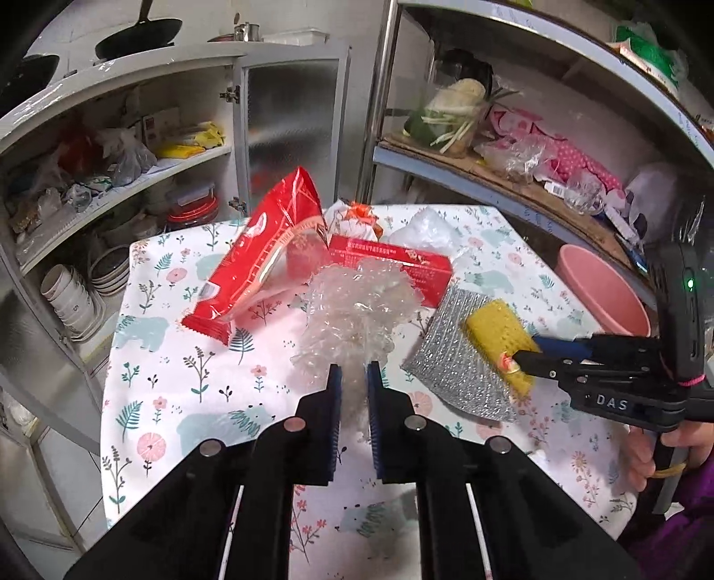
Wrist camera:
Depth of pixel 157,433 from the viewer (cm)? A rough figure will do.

approx. 13 centimetres

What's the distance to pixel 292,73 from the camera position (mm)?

approx. 492 millimetres

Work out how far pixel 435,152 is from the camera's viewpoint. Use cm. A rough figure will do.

approx. 50 centimetres

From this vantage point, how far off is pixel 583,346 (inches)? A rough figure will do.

approx. 6 inches

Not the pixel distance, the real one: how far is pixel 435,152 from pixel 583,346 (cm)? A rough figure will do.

approx. 48 centimetres

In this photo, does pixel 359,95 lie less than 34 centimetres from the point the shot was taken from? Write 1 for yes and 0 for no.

0

